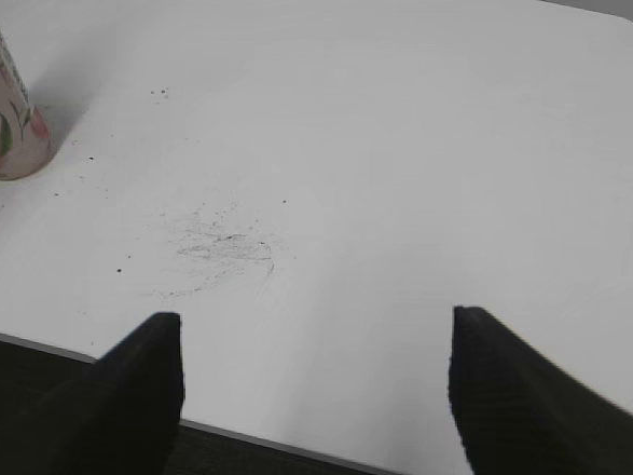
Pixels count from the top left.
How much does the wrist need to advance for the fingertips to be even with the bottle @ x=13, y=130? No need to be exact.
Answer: 31 cm
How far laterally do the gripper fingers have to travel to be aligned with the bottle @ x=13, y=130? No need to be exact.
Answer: 23 cm left
